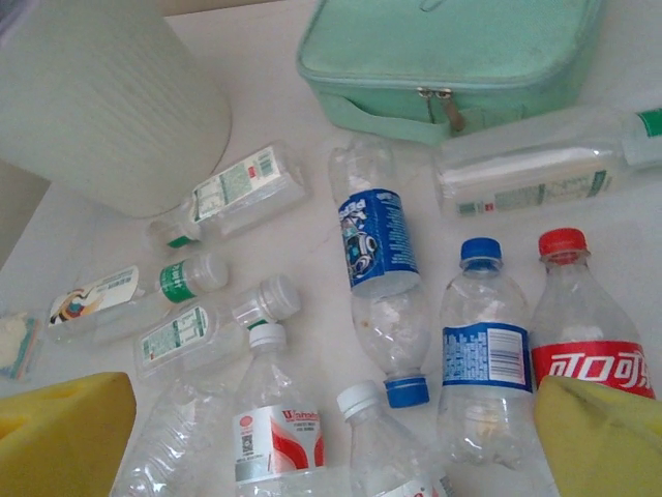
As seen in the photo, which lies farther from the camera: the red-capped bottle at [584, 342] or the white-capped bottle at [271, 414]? the white-capped bottle
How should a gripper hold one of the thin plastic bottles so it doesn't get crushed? Gently, with light pressure
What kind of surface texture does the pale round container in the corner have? It has vertical ridges running along its side.
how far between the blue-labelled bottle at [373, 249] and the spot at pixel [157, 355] 22.1 cm
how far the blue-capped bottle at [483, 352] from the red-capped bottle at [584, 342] 5.8 cm
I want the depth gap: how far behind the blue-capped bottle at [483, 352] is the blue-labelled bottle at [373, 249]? 5.8 cm
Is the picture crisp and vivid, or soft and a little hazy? The picture looks soft and a little hazy.
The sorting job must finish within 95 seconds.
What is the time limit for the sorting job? The time limit is 95 seconds.
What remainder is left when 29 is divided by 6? The remainder is 5.
